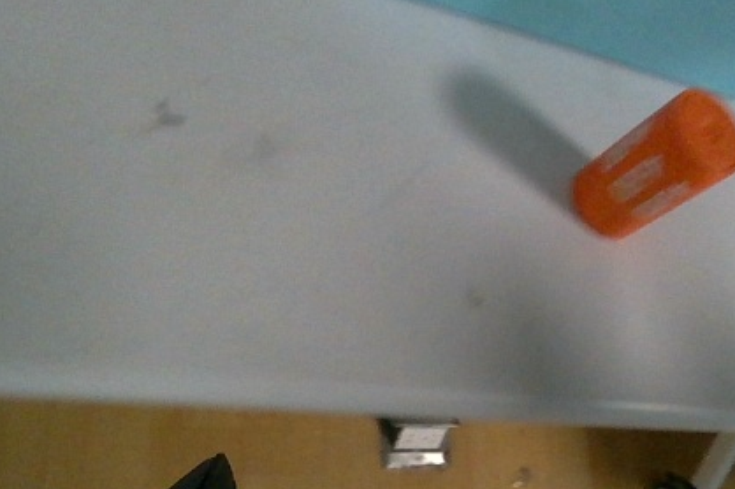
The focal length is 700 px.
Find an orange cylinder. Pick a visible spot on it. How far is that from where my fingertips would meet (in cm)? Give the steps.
Where the fingertips would meet: pixel (504, 464), depth ~ 10.2 cm
Orange cylinder: pixel (686, 146), depth ~ 31.5 cm
Ahead = object depth - fingertip depth = 31.5 - 10.2 = 21.3 cm
Right of the fingertips ~ 10.1 cm
Down from the fingertips ~ -9.8 cm
Distance = sqrt(ahead**2 + right**2 + down**2) = sqrt(21.3**2 + 10.1**2 + (-9.8)**2) = 25.5 cm
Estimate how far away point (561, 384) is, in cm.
34.3
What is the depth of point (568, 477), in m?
1.309
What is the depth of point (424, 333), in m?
0.317
